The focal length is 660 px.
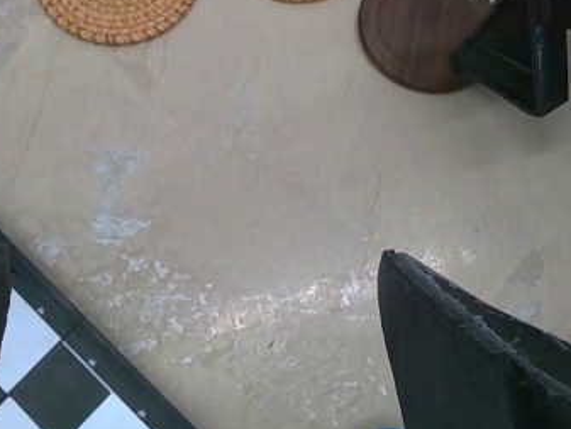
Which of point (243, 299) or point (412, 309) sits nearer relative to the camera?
point (412, 309)

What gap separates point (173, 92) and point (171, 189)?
6.1 cm

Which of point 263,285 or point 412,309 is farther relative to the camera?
point 263,285

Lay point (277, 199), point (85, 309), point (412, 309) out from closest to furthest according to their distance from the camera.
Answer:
1. point (412, 309)
2. point (85, 309)
3. point (277, 199)

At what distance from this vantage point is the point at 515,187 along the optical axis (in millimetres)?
401

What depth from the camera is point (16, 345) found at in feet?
1.072

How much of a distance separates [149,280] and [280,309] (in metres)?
0.073

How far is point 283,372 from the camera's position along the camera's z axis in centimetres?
36.0

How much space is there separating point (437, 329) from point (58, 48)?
1.132ft

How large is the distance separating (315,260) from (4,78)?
0.215 metres

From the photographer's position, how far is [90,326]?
0.334 meters

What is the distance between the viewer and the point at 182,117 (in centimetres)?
38.8

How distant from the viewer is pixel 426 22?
41.5 cm

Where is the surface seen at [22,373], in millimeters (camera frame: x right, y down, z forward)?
(-130, 79, 324)

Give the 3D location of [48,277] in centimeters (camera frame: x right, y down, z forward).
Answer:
(-13.0, 3.4, 35.6)

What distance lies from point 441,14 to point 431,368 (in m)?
0.347

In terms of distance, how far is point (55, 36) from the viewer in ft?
1.284

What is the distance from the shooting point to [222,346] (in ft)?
1.178

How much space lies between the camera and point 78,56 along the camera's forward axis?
0.390 metres

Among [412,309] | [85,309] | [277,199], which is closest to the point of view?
[412,309]

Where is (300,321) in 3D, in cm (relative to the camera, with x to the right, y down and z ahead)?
(0.7, 5.7, 36.7)

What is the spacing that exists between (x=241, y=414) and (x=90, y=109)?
0.192 m
